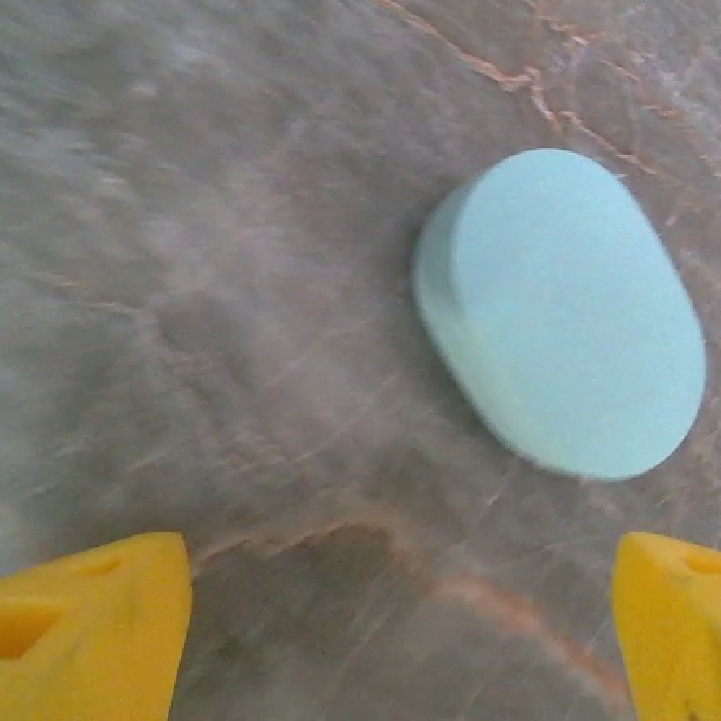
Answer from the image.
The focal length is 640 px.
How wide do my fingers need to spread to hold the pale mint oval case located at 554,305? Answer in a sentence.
The estimated width of the pale mint oval case located at 554,305 is 4.3 cm.
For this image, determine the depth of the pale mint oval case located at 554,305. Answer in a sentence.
The pale mint oval case located at 554,305 appears at a camera distance of 10.4 cm.
